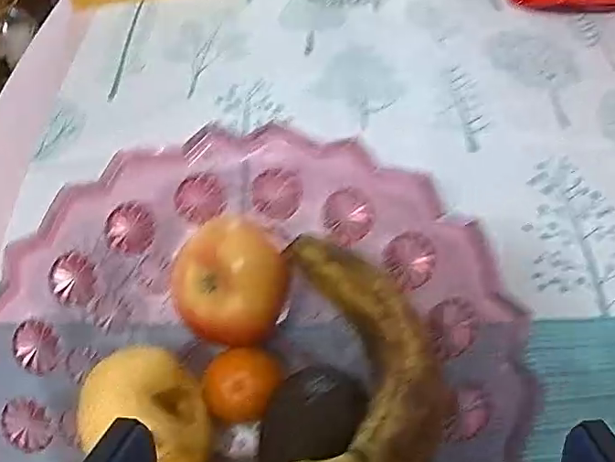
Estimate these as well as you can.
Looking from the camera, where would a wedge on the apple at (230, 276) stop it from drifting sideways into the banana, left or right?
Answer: right
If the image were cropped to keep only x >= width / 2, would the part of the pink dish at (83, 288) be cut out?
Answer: yes
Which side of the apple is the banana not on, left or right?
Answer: left
